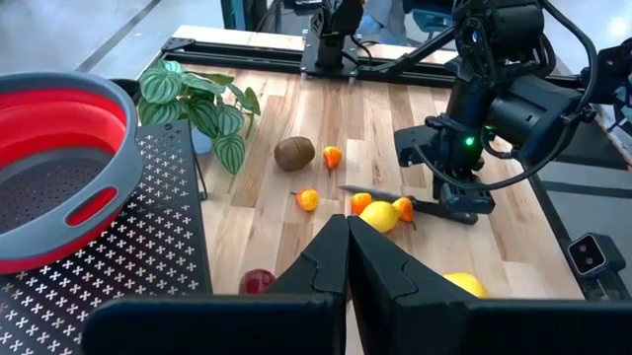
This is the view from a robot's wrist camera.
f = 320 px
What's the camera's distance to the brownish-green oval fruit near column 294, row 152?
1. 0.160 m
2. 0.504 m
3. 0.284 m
2.
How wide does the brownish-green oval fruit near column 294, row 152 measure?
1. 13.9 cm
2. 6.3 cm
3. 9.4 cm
2.
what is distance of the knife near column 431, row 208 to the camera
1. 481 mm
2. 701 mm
1.
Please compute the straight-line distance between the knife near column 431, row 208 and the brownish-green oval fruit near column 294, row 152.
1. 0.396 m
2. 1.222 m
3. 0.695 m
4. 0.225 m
4.
